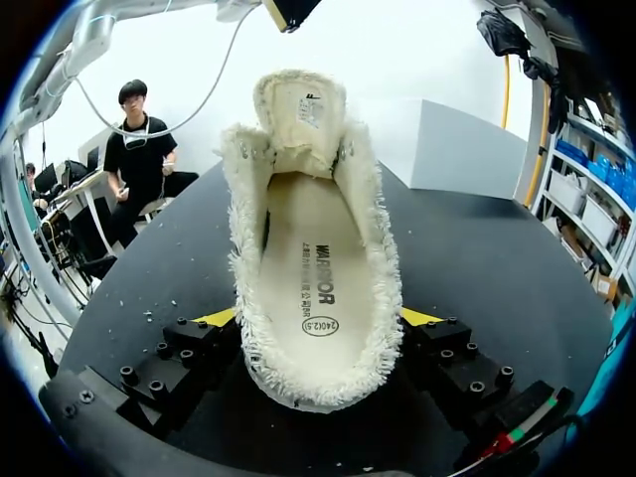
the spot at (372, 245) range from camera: 9.6 cm.
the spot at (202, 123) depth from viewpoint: 122.7 cm.
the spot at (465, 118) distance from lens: 22.9 cm.
